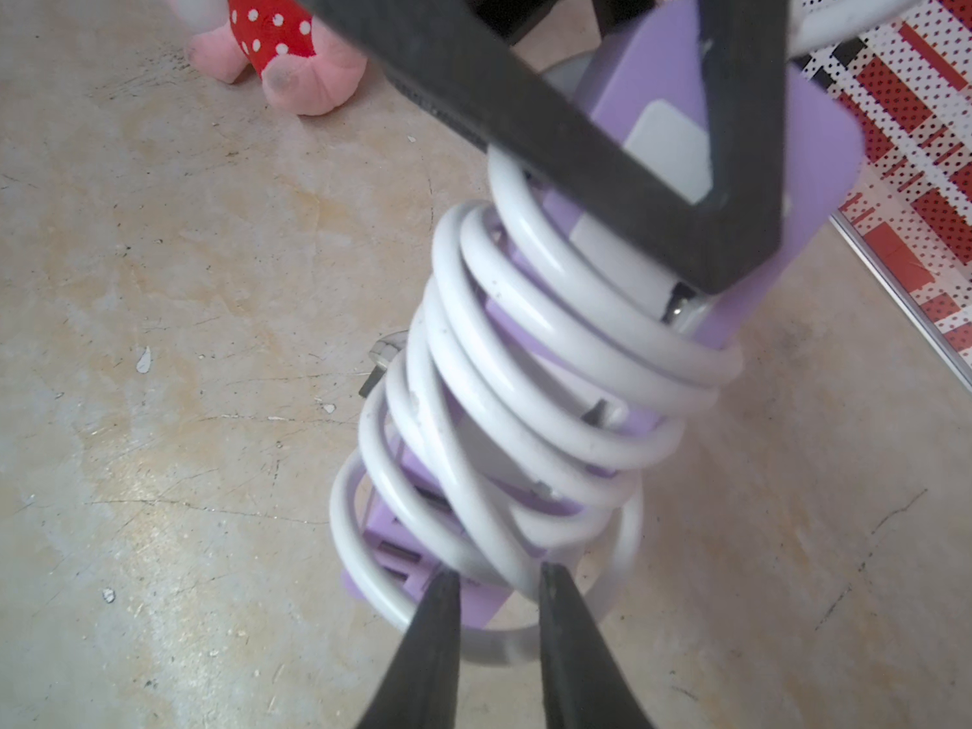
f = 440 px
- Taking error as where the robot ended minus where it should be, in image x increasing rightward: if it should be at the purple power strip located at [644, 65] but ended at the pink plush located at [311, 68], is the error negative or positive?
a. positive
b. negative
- b
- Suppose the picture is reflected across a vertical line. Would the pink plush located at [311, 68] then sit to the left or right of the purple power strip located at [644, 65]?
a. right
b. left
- a
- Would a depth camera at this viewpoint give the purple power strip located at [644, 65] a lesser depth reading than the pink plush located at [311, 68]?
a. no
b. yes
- b
